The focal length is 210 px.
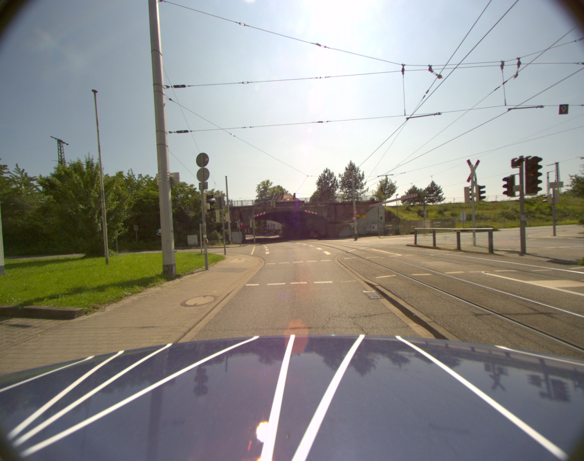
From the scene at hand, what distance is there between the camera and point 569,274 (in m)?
5.54

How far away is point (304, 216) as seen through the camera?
3907 centimetres

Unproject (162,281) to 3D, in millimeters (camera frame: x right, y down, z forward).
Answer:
(-4134, 1530, 6469)

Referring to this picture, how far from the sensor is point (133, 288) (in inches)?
223

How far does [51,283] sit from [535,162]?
16086 mm

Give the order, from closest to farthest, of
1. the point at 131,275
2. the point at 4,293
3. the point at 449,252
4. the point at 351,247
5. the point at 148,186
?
the point at 4,293 → the point at 131,275 → the point at 449,252 → the point at 351,247 → the point at 148,186

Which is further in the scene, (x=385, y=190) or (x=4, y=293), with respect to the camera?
(x=385, y=190)

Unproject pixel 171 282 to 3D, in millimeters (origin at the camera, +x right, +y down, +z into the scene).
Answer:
(-3944, 1609, 6649)

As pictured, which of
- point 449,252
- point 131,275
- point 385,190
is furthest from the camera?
point 385,190

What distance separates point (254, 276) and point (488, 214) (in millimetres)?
53151

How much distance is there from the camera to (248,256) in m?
14.3

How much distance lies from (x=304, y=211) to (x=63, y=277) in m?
29.5

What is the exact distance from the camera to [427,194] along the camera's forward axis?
222 ft

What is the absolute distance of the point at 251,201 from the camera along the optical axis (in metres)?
33.2

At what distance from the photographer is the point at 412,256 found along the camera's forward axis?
10.1m

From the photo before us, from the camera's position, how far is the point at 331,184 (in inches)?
1650

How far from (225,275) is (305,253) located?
22.5 ft

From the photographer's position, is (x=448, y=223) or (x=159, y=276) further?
(x=448, y=223)

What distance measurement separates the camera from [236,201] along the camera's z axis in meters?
33.0

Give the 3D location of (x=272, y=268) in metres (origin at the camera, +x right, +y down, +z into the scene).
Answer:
(-0.90, 1.60, 9.21)

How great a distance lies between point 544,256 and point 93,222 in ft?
70.0

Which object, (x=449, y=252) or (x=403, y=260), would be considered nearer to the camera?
(x=403, y=260)

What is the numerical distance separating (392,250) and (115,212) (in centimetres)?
1774
